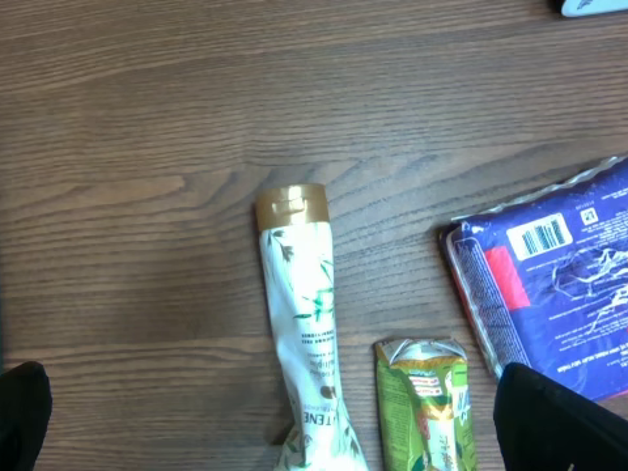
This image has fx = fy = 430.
The tube near (322, 446) — how much sideways and how much up or down to line up (centimeters)?
right by 3.5 / down by 14.7
How far is the glossy purple foil snack packet in front of your fingers, counting only the direction they point (centimeters)? Digits only.
14.2
Where is the gold cap left-right relative to the gripper fingers, and how far (centimeters)?
right by 1.7
How far ahead of the fingertips is the tube near (322, 446), measured along the gripper's pointing direction (centimeters)? Digits only.
9.8
which way to nudge the arm for the glossy purple foil snack packet, left or right
right
Determine the axial distance between the fingertips and the gold cap. I need it in centimeters. Digits only.
17.9
